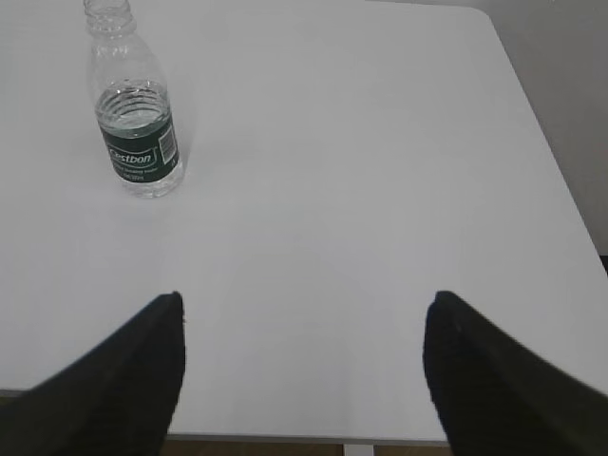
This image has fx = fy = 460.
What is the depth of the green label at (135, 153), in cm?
38.4
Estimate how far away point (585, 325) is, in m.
0.388
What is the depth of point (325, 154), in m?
0.491
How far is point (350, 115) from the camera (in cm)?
53.2
